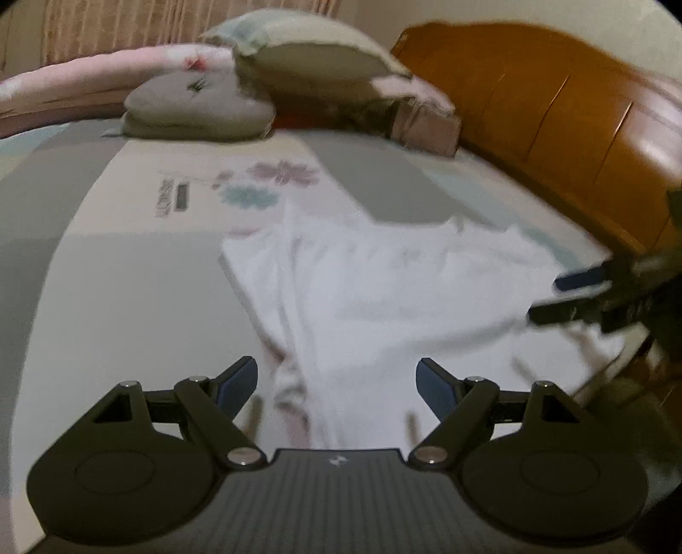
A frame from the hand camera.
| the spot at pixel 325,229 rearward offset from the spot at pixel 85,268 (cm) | 8.8 |
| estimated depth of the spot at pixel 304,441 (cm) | 16.0 |
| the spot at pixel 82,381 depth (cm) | 14.0 |
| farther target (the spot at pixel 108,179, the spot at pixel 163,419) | spot at pixel 108,179 |
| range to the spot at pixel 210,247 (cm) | 27.1 |
